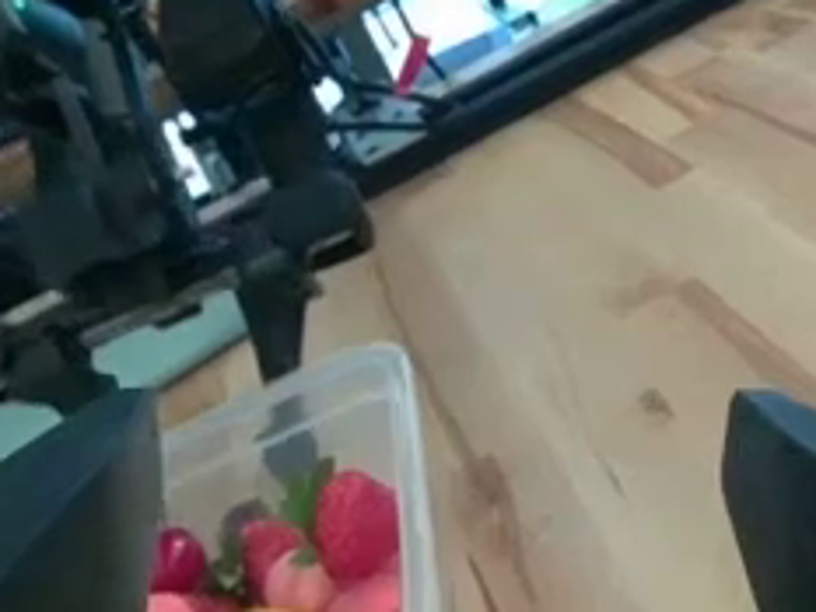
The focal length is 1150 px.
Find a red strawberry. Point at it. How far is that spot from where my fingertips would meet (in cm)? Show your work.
Where the fingertips would meet: pixel (475, 441), depth ≈ 10.9 cm
Red strawberry: pixel (358, 515), depth ≈ 36.0 cm
Forward = object depth - fingertip depth = 36.0 - 10.9 = 25.1 cm
Right of the fingertips ≈ -1.2 cm
Down from the fingertips ≈ 6.6 cm
Straight-line distance = √(forward² + right² + down²) = √(25.1² + (-1.2)² + 6.6²) = 26.0 cm
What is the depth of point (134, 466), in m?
0.09
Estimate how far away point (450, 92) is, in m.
0.81
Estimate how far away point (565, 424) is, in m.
0.43
